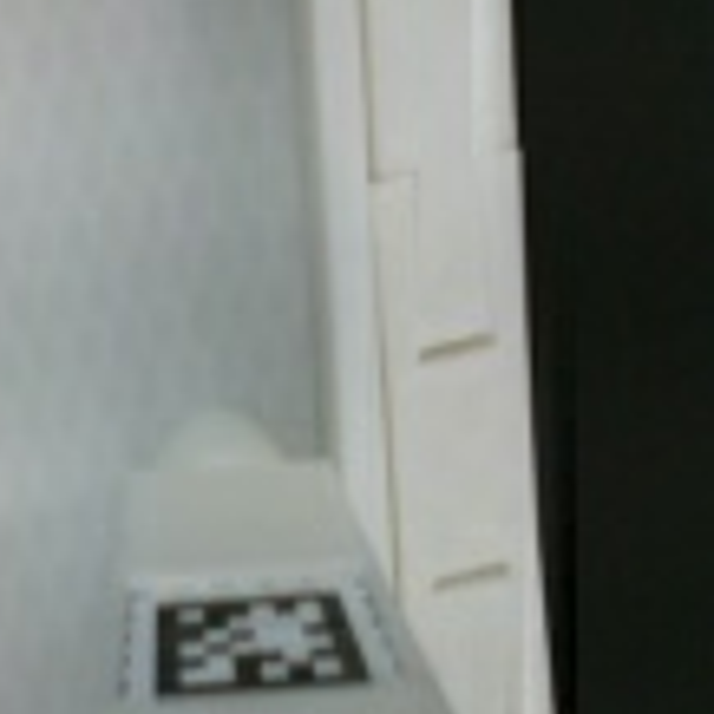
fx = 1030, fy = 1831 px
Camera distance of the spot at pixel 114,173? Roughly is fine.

I'd say 17 centimetres.

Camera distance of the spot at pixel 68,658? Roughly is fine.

I'd say 18 centimetres.

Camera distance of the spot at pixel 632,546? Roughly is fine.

I'd say 19 centimetres.

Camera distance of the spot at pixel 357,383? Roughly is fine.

I'd say 15 centimetres.

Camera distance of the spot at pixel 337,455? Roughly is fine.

I'd say 16 centimetres.

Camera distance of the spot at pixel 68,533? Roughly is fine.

I'd say 17 centimetres.

